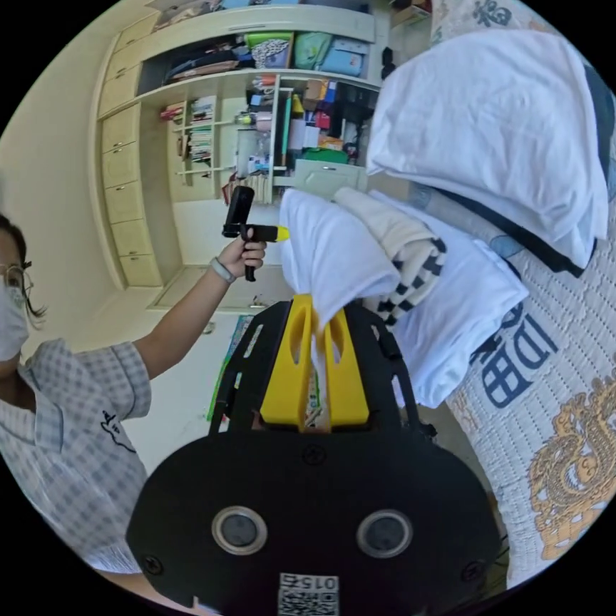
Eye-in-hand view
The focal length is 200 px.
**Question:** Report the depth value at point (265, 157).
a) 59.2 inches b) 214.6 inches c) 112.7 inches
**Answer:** a

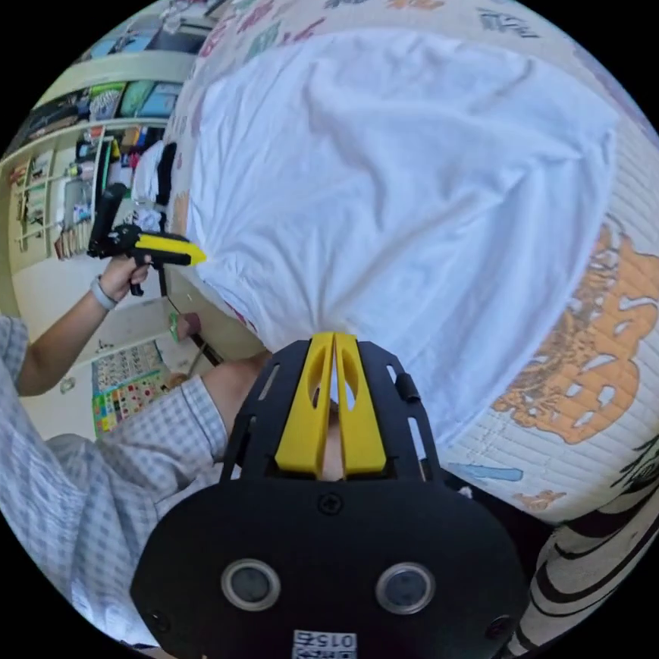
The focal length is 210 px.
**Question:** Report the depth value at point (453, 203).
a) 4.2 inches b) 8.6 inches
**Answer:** a

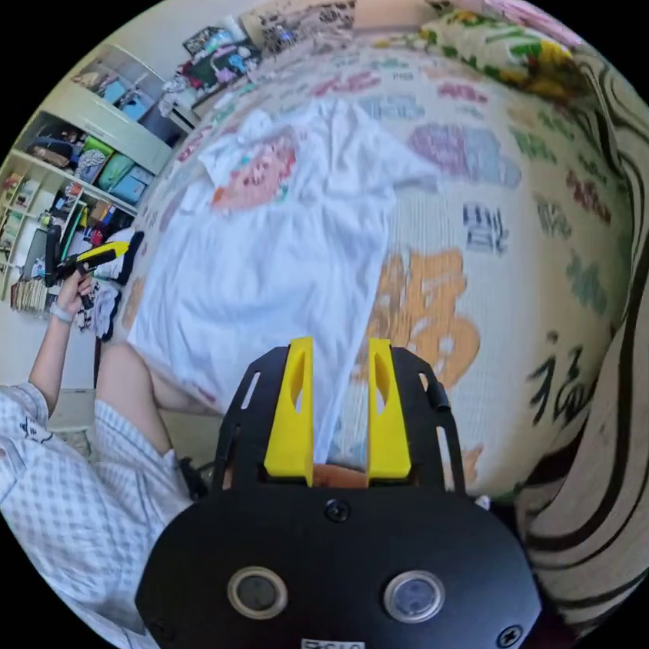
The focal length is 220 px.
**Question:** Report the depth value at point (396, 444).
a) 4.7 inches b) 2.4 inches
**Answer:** b

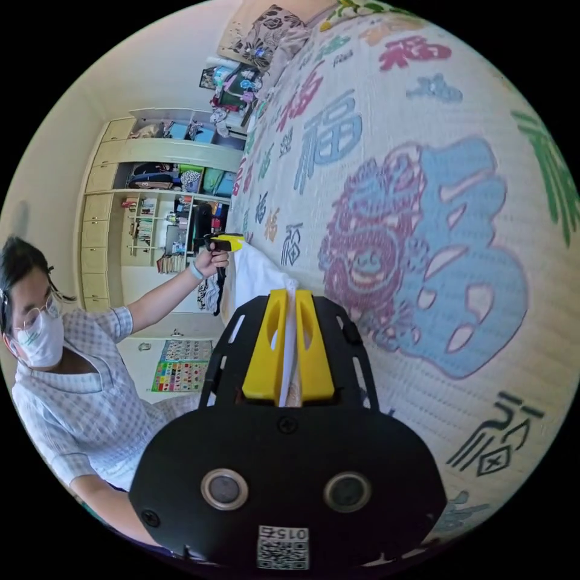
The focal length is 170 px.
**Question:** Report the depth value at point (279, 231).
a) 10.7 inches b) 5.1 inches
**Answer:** a

